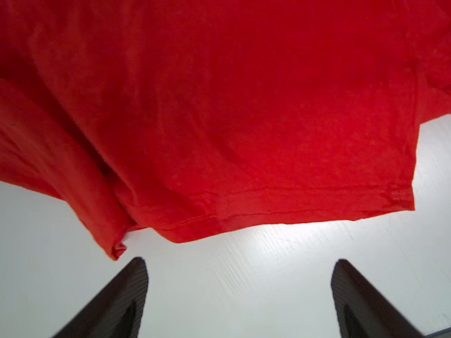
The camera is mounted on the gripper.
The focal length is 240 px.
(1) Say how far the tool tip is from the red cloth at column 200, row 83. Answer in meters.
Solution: 0.141 metres.
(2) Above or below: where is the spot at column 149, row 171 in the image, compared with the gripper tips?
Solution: Above.
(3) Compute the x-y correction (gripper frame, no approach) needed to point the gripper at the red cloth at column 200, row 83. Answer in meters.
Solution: Left: 0.027 metres and up: 0.040 metres.
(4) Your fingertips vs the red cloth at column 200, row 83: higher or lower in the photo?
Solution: Lower.
